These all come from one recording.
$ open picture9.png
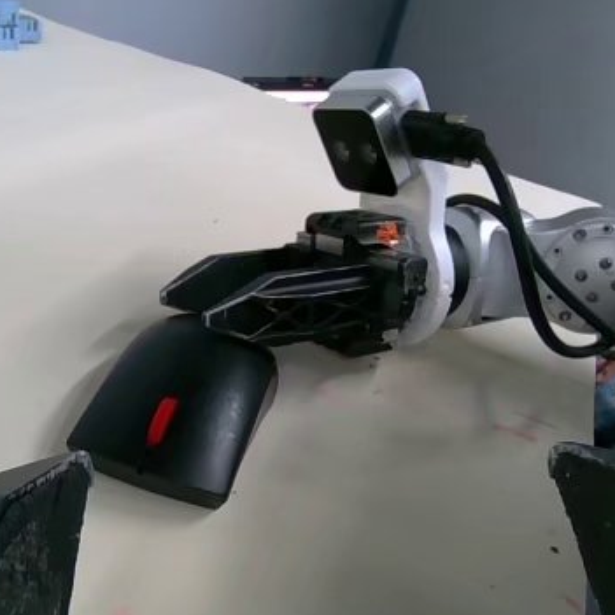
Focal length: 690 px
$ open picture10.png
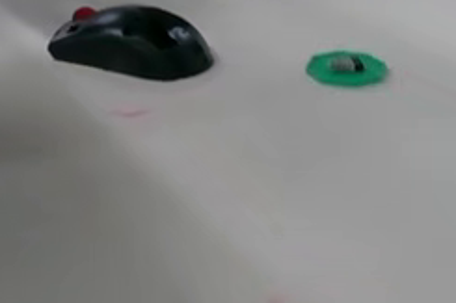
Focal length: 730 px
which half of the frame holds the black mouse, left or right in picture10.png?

left

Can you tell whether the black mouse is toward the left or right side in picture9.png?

left

